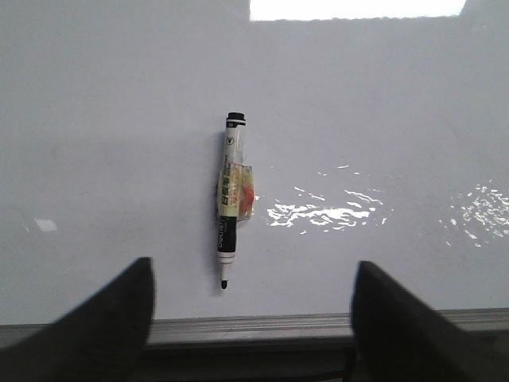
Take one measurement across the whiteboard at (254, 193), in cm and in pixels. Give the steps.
Actual size ≈ 24.2 cm
Edges: (254, 23), (254, 316)
Size in pixels = 316 − 23 = 293 px
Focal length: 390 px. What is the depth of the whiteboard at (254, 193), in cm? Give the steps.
Depth = focal length × actual size / size in pixels = 390 × 24.2 / 293 = 32.2 cm
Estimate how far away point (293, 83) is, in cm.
32.9
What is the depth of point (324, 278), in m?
0.33
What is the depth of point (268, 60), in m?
0.33
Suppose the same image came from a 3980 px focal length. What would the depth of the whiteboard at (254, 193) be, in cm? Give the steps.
Depth = focal length × actual size / size in pixels = 3980 × 24.2 / 293 = 328.7 cm
